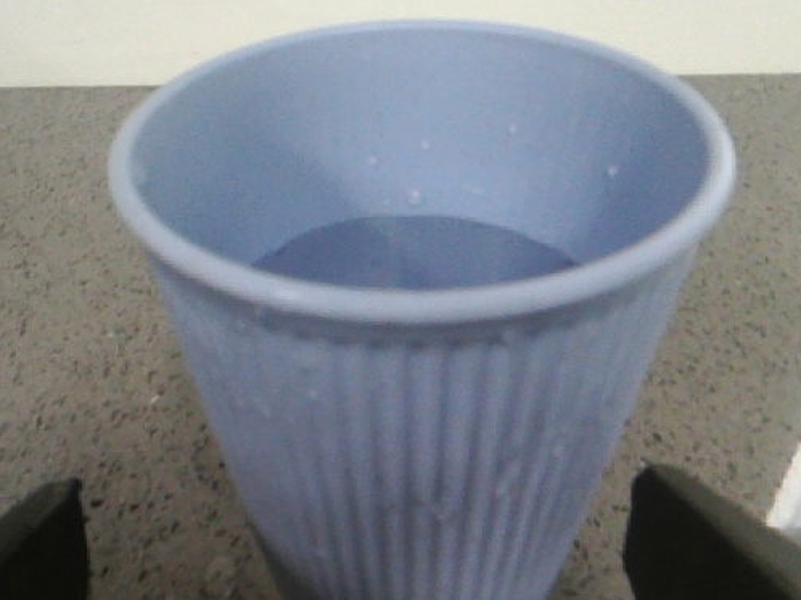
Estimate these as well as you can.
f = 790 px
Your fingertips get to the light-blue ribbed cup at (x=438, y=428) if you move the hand 0.8 cm to the right, 2.7 cm up and 1.8 cm back.
